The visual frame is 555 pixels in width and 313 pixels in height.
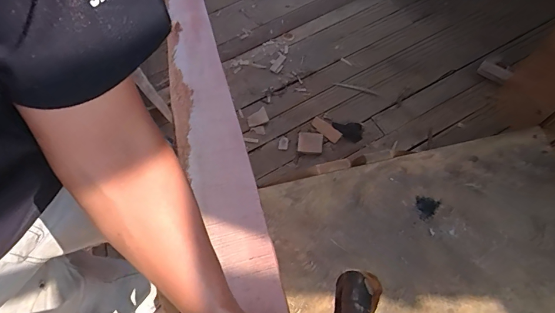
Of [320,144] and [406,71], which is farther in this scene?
[406,71]

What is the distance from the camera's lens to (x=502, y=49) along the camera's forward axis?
143.2cm

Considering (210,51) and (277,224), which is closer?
(277,224)

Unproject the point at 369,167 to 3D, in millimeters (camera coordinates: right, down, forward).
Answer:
(145, 17, 576)

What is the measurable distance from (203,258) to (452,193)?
16.35 inches

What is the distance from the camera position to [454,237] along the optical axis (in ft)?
1.775

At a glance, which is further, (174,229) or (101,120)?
(174,229)

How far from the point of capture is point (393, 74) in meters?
1.416

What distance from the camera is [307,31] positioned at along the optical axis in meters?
1.502

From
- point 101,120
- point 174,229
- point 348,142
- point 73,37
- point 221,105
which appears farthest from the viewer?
point 348,142

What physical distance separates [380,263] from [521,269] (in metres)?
0.201

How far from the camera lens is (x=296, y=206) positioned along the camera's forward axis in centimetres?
55.7

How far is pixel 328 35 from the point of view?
149.1cm

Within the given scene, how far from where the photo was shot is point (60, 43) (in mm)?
194

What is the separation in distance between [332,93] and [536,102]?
69.5cm

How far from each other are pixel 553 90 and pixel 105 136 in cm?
143.8

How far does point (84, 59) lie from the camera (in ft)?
0.682

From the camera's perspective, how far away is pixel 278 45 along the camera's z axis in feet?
4.884

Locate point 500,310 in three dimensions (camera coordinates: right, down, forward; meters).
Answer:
(0.306, 0.211, 0.503)

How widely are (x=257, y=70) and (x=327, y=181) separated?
37.57 inches

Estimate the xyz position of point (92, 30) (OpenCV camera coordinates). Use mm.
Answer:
(-105, -71, 207)

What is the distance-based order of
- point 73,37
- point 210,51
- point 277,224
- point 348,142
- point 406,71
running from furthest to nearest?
point 406,71
point 348,142
point 210,51
point 277,224
point 73,37

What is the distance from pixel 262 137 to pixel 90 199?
1044 millimetres
